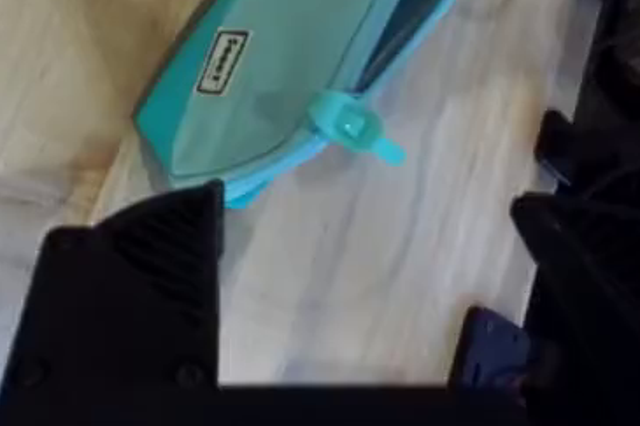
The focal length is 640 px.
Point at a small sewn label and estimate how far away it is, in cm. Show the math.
Position in the image: (228, 46)
Edge pixels: (209, 94), (235, 31)
Apparent size = √((235 − 209)² + (94 − 31)²) = 68 px
True size ≈ 3.1 cm
Depth = focal length × true size ÷ apparent size = 640 × 3.1 ÷ 68 = 29.2 cm
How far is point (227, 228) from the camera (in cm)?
34.1
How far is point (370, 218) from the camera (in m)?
0.41
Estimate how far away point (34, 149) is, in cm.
28.3
